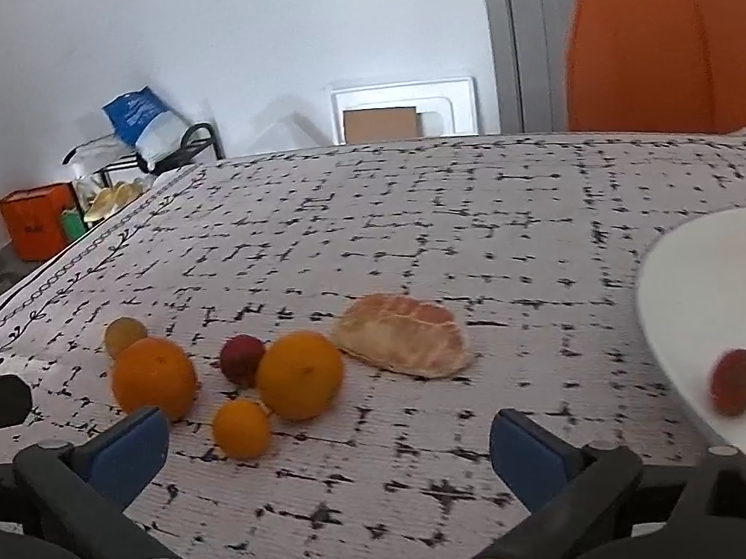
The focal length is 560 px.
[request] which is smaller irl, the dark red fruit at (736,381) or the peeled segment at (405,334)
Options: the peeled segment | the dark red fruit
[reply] the dark red fruit
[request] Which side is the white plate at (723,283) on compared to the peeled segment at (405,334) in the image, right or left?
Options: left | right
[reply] right
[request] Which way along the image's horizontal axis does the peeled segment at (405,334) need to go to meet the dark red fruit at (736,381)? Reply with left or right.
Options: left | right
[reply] right
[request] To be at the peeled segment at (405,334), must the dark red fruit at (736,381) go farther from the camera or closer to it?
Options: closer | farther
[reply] farther
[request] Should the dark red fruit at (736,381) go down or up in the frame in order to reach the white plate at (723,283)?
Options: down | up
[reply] up
